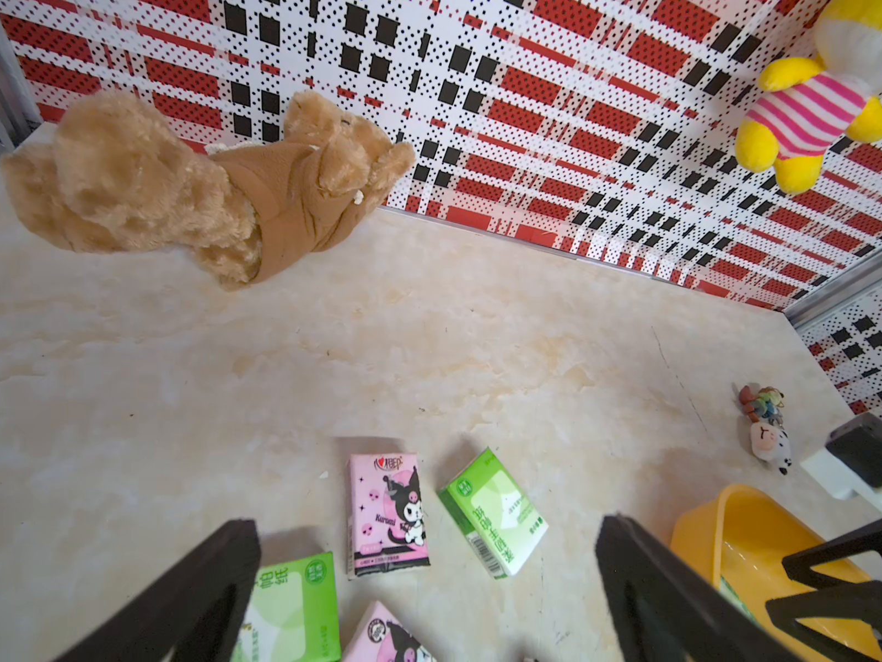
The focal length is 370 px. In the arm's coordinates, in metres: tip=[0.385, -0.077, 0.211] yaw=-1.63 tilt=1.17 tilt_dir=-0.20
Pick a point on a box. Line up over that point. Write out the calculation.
Box: pixel (375, 640)
Going straight down, the gripper lands at: (334, 600)
Error right in the image ≈ 0.026 m
Error up in the image ≈ -0.017 m
Image right, in the arm's axes = (cos(yaw), sin(yaw)) = (cos(-1.63), sin(-1.63)) = (-0.059, -0.998)
Image up, in the arm's axes = (-sin(yaw), cos(yaw)) = (0.998, -0.059)
Move = error right * image right + error up * image up = 0.026 * (-0.059, -0.998) + (-0.017) * (0.998, -0.059) = (-0.019, -0.025) m
Target = tip + move = (0.385, -0.077) + (-0.019, -0.025) = (0.366, -0.102) m
Length of the move = sqrt((-0.019)^2 + (-0.025)^2) = 0.031 m
Lined up already (within 0.02 m)? 0.031 >= 0.02, so no
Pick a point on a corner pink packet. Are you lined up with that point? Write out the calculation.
Corner pink packet: pixel (386, 520)
Going straight down, the gripper lands at: (334, 600)
Error right in the image ≈ 0.029 m
Error up in the image ≈ 0.043 m
Image right, in the arm's axes = (cos(yaw), sin(yaw)) = (cos(-1.63), sin(-1.63)) = (-0.059, -0.998)
Image up, in the arm's axes = (-sin(yaw), cos(yaw)) = (0.998, -0.059)
Move = error right * image right + error up * image up = 0.029 * (-0.059, -0.998) + 0.043 * (0.998, -0.059) = (0.041, -0.031) m
Target = tip + move = (0.385, -0.077) + (0.041, -0.031) = (0.426, -0.108) m
Length of the move = sqrt(0.041^2 + (-0.031)^2) = 0.051 m
Lined up (within 0.02 m)? 0.051 >= 0.02, so no
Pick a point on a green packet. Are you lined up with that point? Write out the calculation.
Green packet: pixel (504, 527)
Going straight down, the gripper lands at: (334, 600)
Error right in the image ≈ 0.119 m
Error up in the image ≈ 0.044 m
Image right, in the arm's axes = (cos(yaw), sin(yaw)) = (cos(-1.63), sin(-1.63)) = (-0.059, -0.998)
Image up, in the arm's axes = (-sin(yaw), cos(yaw)) = (0.998, -0.059)
Move = error right * image right + error up * image up = 0.119 * (-0.059, -0.998) + 0.044 * (0.998, -0.059) = (0.037, -0.121) m
Target = tip + move = (0.385, -0.077) + (0.037, -0.121) = (0.422, -0.198) m
Length of the move = sqrt(0.037^2 + (-0.121)^2) = 0.127 m
Lined up (within 0.02 m)? 0.127 >= 0.02, so no
